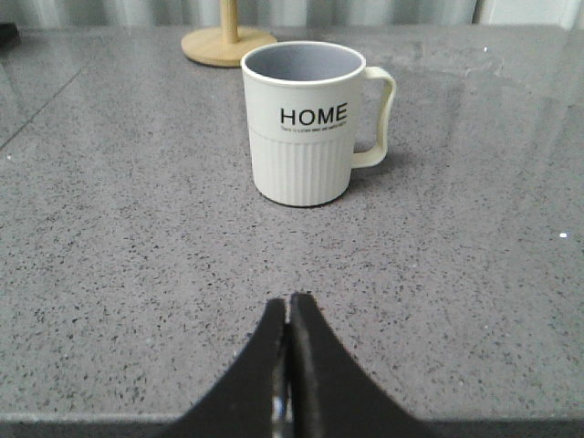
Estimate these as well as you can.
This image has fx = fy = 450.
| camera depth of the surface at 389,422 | 63mm. |
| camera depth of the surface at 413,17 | 726mm. |
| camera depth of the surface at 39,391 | 214mm. |
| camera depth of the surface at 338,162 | 315mm. |
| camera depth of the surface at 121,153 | 389mm. |
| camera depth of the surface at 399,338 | 238mm. |
